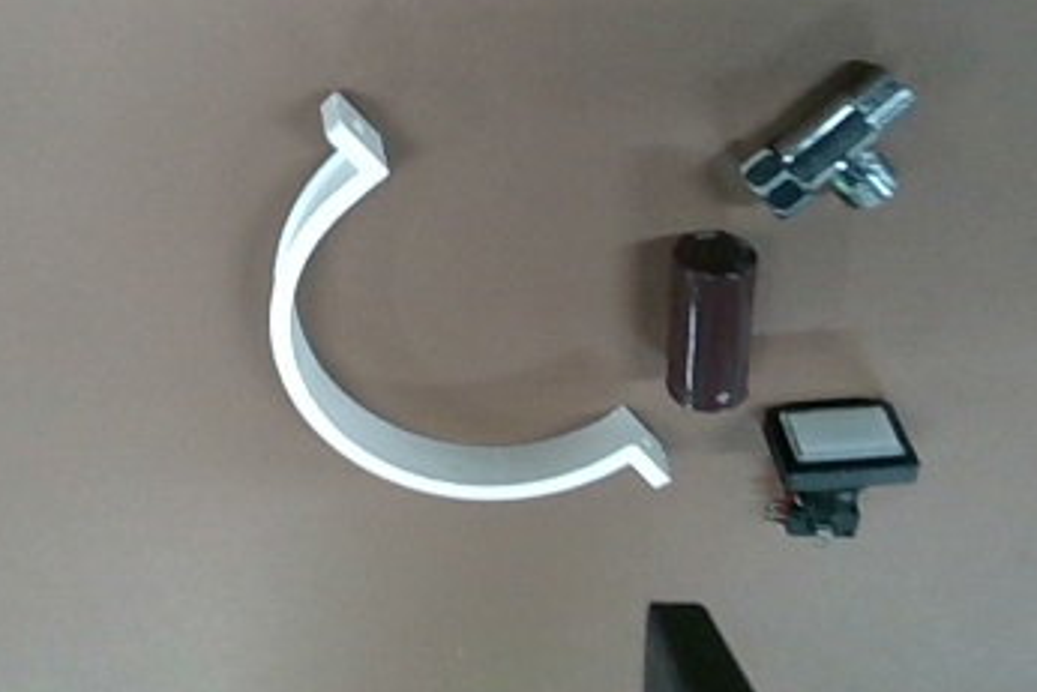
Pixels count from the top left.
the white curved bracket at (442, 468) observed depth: 45 centimetres
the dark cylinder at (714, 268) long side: 6 centimetres
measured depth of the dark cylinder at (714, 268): 40 centimetres
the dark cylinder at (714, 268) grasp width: 3 centimetres
